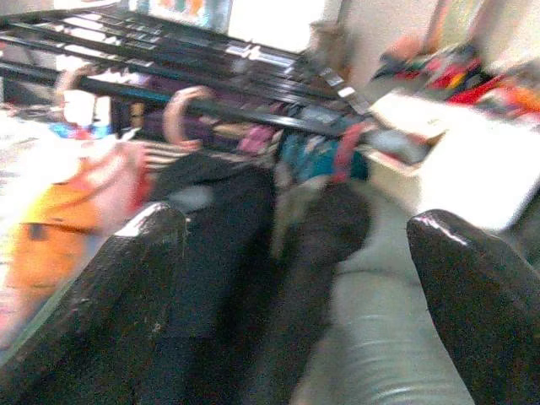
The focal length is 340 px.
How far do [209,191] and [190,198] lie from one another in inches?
1.11

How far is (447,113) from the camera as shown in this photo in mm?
853

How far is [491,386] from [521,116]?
1.045 m

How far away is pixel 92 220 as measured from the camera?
35.5 cm

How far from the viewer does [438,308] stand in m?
0.087

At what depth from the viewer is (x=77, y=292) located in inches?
2.46

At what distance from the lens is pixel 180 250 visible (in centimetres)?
9.3

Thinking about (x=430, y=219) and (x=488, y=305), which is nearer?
(x=488, y=305)

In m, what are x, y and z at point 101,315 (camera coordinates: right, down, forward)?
(-0.030, 0.021, 0.060)

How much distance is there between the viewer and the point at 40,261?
31.3 centimetres

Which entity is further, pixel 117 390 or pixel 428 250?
pixel 428 250

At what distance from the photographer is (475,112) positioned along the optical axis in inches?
34.17

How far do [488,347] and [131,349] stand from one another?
0.073 meters

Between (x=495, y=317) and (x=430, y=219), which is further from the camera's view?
(x=430, y=219)

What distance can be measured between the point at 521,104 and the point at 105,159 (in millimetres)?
1009

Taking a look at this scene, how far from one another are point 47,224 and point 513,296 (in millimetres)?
358

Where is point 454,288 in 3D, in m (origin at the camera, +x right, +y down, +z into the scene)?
(0.043, 0.021, 0.080)

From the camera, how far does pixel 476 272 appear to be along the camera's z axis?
7.2 centimetres

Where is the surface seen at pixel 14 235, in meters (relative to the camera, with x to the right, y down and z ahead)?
(-0.223, 0.032, 0.297)

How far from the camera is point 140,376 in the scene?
0.243 ft

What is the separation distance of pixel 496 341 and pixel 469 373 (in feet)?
0.043
